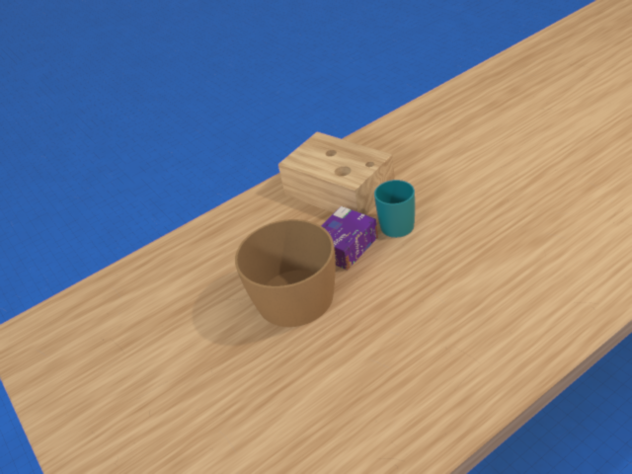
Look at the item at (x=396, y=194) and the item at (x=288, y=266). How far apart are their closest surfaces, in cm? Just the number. 9
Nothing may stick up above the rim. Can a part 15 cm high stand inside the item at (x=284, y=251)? No.
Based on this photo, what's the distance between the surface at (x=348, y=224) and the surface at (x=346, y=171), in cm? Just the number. 10
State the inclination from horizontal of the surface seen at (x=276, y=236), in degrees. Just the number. 85
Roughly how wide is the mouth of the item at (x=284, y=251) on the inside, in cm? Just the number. 11
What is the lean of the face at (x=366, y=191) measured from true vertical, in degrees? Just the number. 0
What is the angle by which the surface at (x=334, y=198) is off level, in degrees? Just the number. 90
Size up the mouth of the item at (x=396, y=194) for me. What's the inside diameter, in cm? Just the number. 5
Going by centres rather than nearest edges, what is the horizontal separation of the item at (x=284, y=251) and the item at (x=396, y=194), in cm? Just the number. 18
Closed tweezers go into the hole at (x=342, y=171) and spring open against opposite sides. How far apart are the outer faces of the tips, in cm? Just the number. 2
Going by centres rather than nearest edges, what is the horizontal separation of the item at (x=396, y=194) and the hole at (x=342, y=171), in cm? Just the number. 9
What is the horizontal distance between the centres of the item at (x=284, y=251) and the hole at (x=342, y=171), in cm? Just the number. 19
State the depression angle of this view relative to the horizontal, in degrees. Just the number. 41
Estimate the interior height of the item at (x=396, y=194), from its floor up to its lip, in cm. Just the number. 5
